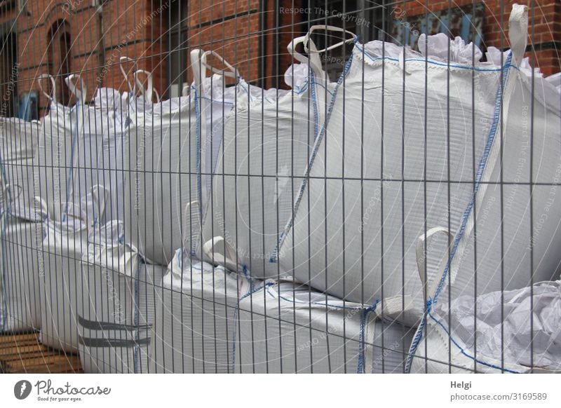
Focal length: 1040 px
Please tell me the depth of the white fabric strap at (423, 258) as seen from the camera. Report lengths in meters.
3.42
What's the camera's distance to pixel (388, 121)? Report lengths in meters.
3.76
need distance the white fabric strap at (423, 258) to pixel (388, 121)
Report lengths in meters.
0.59
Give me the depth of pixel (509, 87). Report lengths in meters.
3.58
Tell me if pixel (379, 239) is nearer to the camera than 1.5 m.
No.
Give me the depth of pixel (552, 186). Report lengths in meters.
3.72
